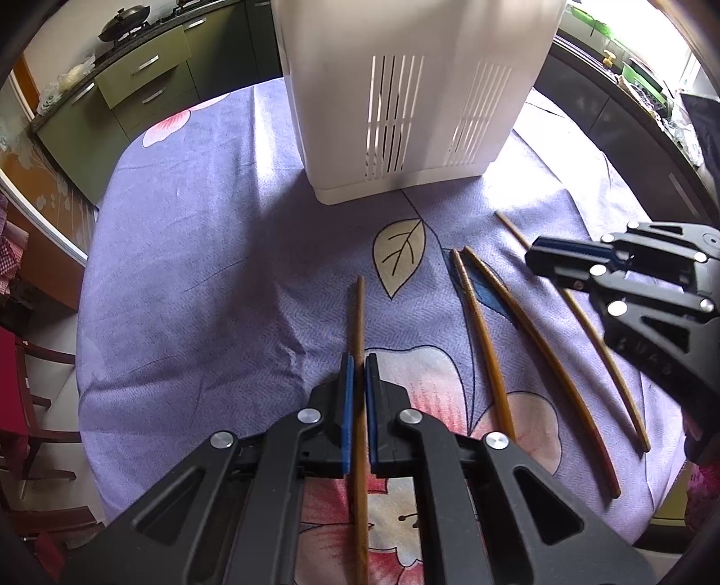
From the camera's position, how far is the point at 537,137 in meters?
0.21

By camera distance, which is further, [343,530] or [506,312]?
[506,312]

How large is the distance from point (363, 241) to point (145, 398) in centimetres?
16.1

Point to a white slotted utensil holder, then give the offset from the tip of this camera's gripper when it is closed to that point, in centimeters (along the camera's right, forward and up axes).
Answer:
[405,99], offset (2.3, -2.6, 12.5)

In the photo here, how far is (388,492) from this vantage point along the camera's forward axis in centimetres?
10.7

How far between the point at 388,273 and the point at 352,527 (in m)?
0.14

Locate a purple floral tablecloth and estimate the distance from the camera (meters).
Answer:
[202,251], 0.153 meters

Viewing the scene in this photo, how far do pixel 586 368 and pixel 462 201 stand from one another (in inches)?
5.55

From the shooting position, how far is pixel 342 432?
0.245 ft

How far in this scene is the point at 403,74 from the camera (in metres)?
0.09

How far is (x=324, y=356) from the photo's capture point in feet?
0.43

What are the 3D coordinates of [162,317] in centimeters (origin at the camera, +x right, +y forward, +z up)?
(-11.7, 13.7, -1.4)

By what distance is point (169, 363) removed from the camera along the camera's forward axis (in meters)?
0.13

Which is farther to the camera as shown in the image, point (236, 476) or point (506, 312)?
point (506, 312)

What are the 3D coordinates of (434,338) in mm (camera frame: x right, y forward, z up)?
(39, 137, -22)

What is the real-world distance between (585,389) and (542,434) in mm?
45

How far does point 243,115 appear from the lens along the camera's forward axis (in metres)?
0.21

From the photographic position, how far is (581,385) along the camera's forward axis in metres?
0.12

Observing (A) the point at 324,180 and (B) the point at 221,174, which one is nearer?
(A) the point at 324,180
